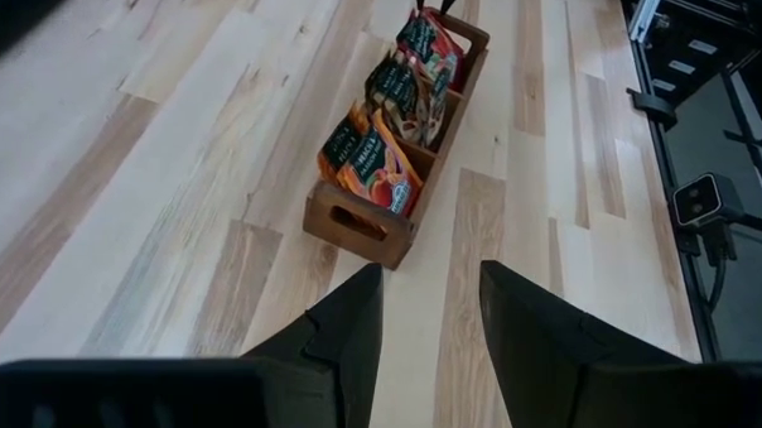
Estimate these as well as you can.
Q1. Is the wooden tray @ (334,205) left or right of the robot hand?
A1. It's left for the wooden tray @ (334,205).

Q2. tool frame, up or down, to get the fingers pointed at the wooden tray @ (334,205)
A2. You'd move down.

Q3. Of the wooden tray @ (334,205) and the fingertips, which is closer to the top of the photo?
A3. The wooden tray @ (334,205) is nearer the top of the photo than the fingertips.

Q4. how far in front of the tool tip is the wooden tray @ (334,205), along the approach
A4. Roughly 16.6 cm.

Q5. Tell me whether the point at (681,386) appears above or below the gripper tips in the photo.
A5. In the photo, the point at (681,386) is below the gripper tips.

